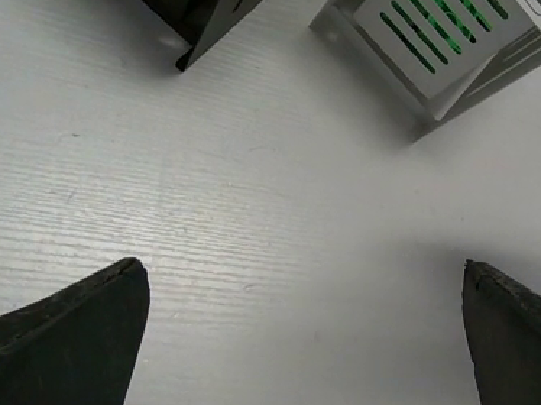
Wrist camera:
Query: How far away does the spot at (73, 404) sit from the point where this was shot? Give it in millimeters. Answer in a sentence.
Result: It's about 109 mm away.
Query: Work out whether the spot at (511, 88) or the spot at (174, 261) is the more distant one. Answer in a sentence.
Result: That's the spot at (511, 88).
Query: From this vantage point, how far off is the spot at (452, 149)? Give it in millimeters. Answer in a sentence.
Result: Its depth is about 399 mm.
Query: What is the distance between the camera and the spot at (304, 13)? Give it in millimeters. Answer in a sentence.
Result: The depth is 384 mm.
Query: depth from camera for the spot at (180, 122)
Give it in millimeters. Tell me briefly.
Result: About 332 mm from the camera.
Query: Please report the distance between the lens and the spot at (355, 329). Give it in millimeters. Answer in a sentence.
Result: The spot at (355, 329) sits about 337 mm away.
